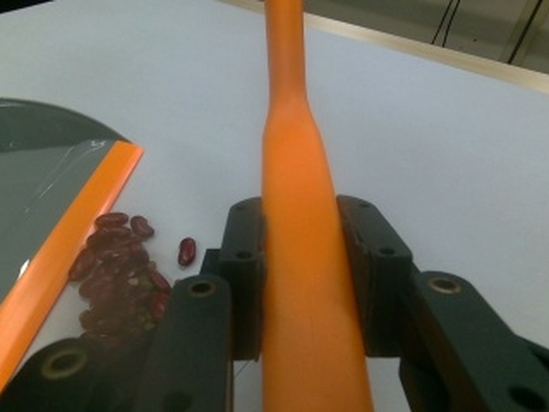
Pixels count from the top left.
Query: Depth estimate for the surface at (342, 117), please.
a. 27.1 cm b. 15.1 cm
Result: a
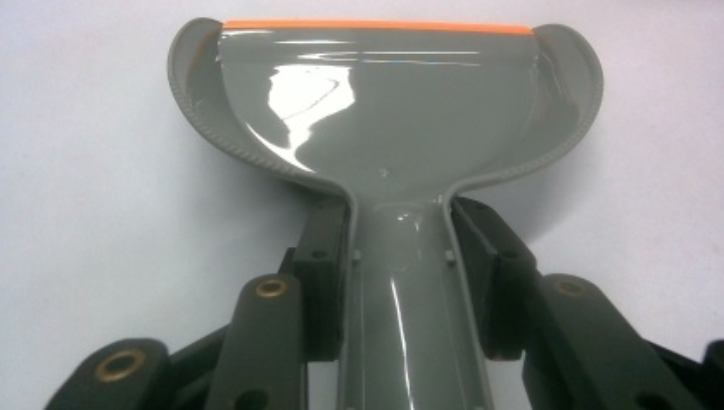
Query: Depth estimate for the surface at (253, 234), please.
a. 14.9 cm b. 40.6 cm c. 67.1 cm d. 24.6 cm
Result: a
